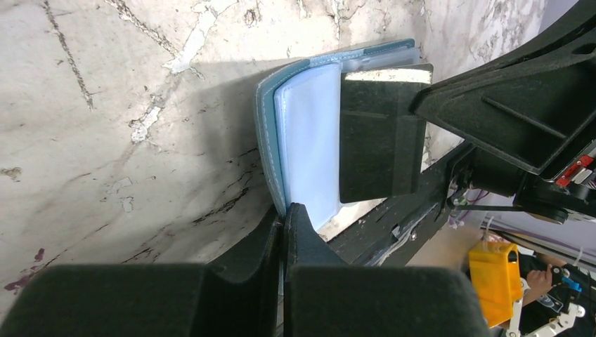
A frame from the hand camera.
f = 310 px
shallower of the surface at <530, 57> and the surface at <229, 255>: surface at <229, 255>
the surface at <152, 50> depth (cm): 9.9
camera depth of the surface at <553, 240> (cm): 65.0
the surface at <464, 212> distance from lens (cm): 52.2
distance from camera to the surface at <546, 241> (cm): 65.8
